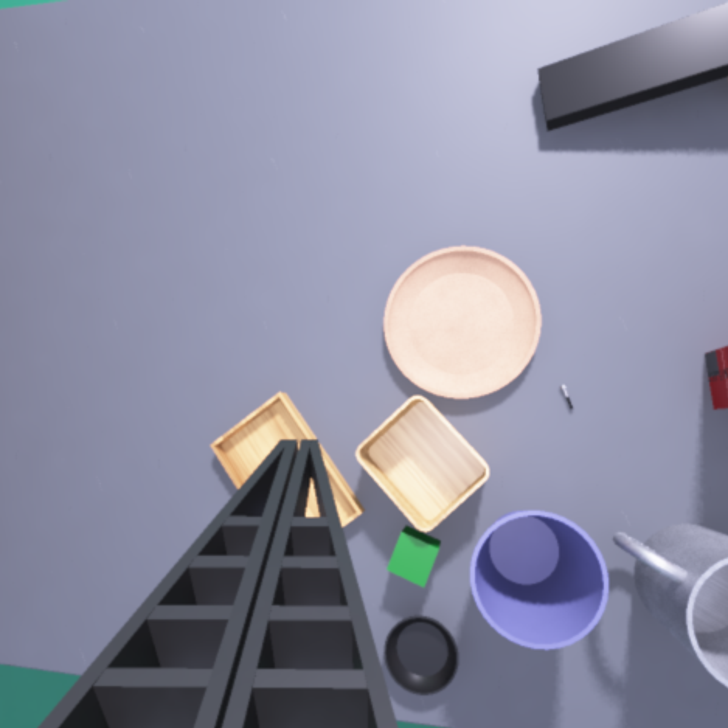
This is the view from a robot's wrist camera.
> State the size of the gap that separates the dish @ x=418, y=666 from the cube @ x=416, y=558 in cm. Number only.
2.7
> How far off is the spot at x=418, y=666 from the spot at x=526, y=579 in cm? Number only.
11.6
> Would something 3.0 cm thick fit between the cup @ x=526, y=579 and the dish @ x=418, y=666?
Yes
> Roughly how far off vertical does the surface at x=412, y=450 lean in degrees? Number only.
90
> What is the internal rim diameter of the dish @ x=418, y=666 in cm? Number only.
5.7
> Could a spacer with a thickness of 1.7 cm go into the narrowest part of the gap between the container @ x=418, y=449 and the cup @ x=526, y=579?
Yes
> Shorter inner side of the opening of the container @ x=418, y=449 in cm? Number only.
7.0
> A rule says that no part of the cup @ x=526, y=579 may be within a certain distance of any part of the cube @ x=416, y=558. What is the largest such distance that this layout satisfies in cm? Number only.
3.2
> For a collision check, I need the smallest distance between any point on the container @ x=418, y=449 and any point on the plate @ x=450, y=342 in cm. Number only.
0.8
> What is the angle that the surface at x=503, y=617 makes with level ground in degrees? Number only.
81
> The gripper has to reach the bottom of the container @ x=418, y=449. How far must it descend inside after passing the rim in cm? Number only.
4.2
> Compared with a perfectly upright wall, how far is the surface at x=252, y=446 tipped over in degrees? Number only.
90
